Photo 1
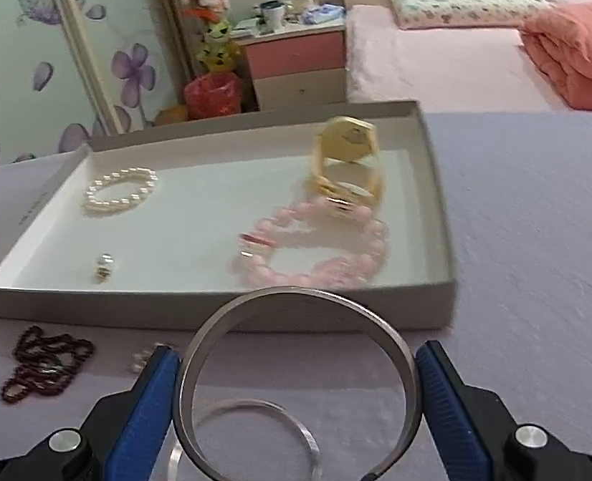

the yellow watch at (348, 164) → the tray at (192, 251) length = 14 cm
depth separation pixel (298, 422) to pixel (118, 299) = 4 cm
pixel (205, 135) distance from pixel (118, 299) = 21 cm
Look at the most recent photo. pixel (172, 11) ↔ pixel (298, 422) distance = 232 cm
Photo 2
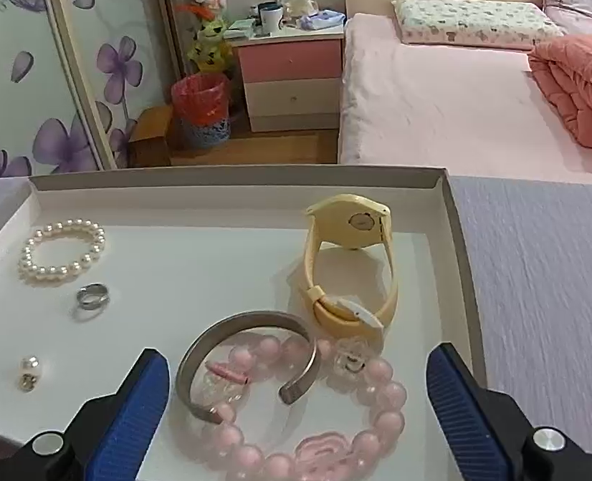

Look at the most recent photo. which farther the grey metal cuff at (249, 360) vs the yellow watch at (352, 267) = the yellow watch
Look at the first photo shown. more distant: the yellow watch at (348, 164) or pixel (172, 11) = pixel (172, 11)
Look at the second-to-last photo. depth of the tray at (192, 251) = 30 cm
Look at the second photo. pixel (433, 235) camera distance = 27 cm
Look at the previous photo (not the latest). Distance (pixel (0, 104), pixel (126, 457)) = 133 cm
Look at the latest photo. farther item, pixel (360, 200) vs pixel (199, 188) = pixel (199, 188)
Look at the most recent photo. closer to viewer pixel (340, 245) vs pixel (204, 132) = pixel (340, 245)
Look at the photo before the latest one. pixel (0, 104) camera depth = 103 cm
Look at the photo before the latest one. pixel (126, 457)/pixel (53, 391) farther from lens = pixel (53, 391)
